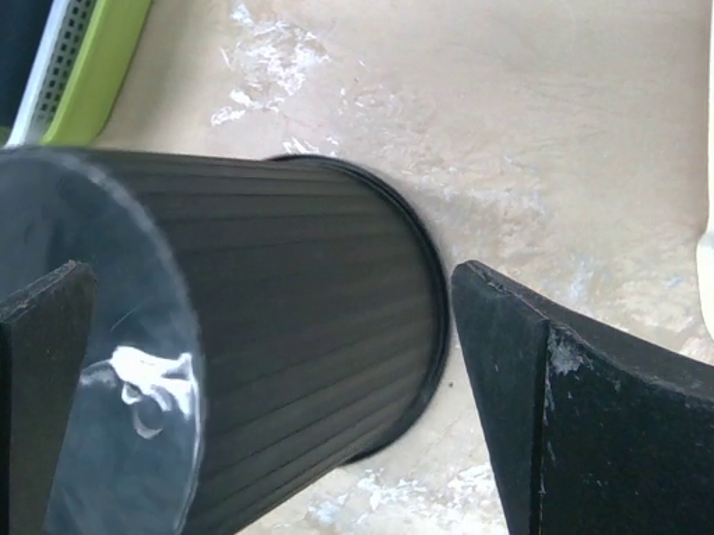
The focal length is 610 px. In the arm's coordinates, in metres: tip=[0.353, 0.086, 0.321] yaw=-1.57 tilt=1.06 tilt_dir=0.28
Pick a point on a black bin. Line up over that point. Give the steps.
Black bin: at (203, 401)
Where the gripper would land: (469, 271)
Gap right in the picture: about -0.043 m
Gap up in the picture: about -0.042 m
Picture right, in the arm's axes = (cos(yaw), sin(yaw)) = (cos(-1.57), sin(-1.57)) = (0.001, -1.000)
Picture up, in the arm's axes = (-sin(yaw), cos(yaw)) = (1.000, 0.001)
Move = gap right * picture right + gap up * picture up = -0.043 * (0.001, -1.000) + (-0.042) * (1.000, 0.001) = (-0.042, 0.043) m
Goal = tip + move = (0.353, 0.086) + (-0.042, 0.043) = (0.311, 0.129) m
Distance to move = sqrt((-0.042)^2 + 0.043^2) = 0.060 m
Lined up to begin with (within 0.02 m)? 0.060 >= 0.02, so no
